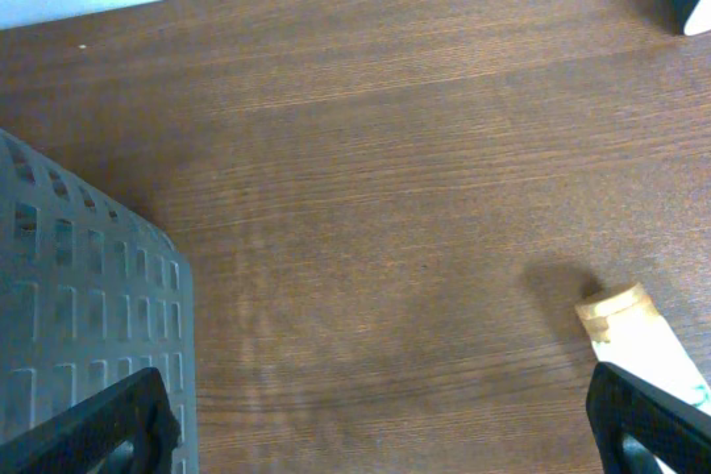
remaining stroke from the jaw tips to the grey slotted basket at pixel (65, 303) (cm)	10.0
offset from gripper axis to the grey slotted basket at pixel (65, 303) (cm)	15.3 left and 4.7 down
